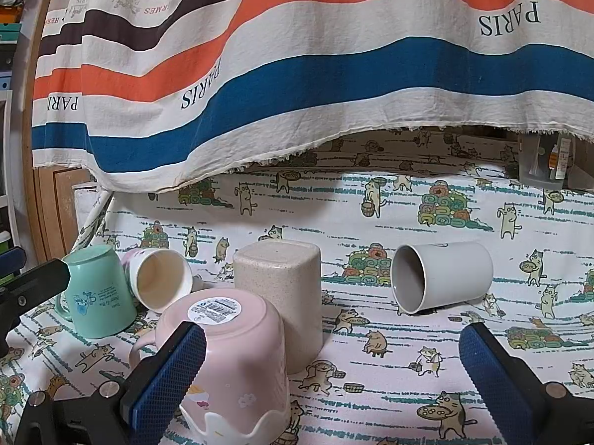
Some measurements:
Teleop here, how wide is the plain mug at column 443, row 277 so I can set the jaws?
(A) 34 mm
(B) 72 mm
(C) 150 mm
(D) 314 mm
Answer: B
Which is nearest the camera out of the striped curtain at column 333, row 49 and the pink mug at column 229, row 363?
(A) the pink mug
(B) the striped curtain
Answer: A
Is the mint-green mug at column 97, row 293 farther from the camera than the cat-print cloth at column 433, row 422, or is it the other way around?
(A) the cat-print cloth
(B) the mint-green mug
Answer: B
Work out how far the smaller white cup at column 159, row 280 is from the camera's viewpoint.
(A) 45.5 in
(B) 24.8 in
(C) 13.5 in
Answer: C
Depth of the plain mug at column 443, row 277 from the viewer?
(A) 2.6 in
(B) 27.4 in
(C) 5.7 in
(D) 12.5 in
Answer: D
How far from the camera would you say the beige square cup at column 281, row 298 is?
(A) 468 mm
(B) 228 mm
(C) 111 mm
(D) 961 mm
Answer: B
